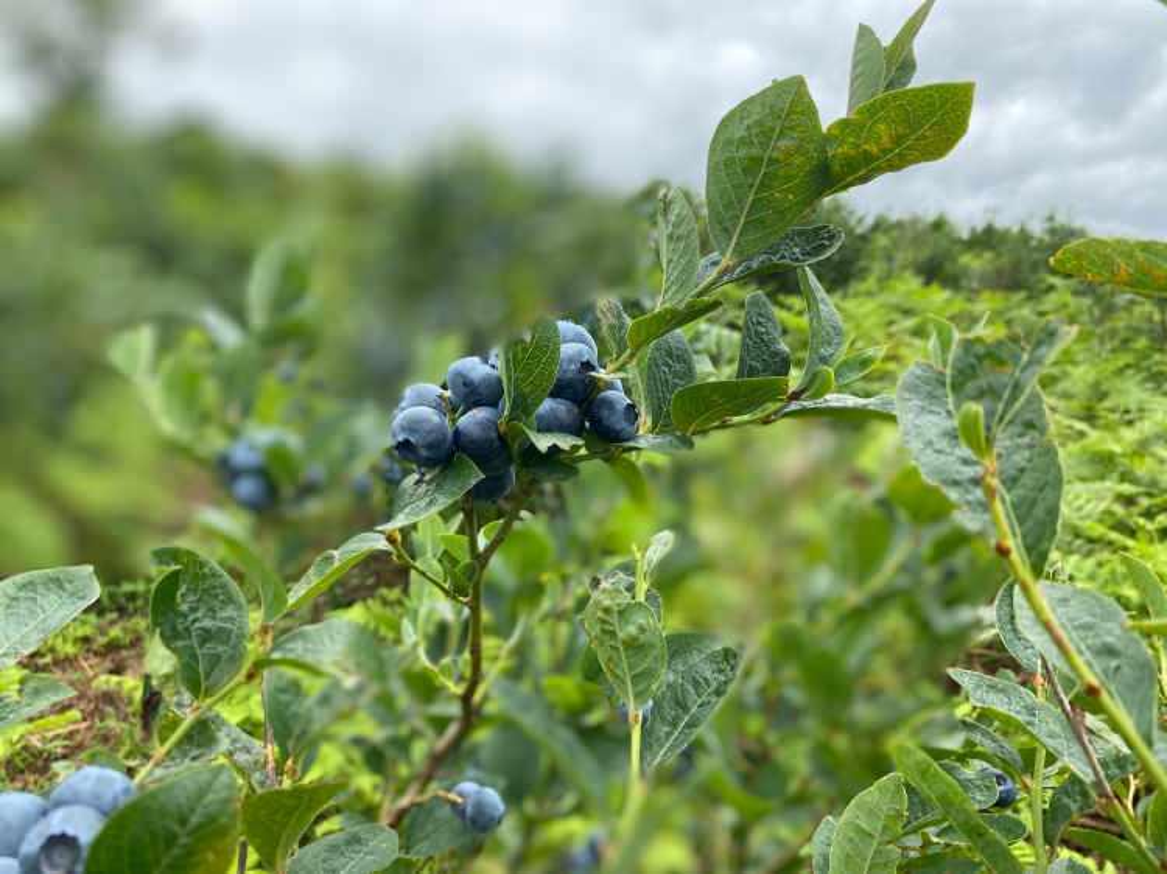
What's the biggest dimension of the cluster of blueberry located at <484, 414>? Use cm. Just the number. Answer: 5.1
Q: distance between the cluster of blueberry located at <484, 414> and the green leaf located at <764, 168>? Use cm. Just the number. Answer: 7.8
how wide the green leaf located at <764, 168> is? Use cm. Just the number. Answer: 2.5
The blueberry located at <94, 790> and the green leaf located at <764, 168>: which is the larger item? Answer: green leaf
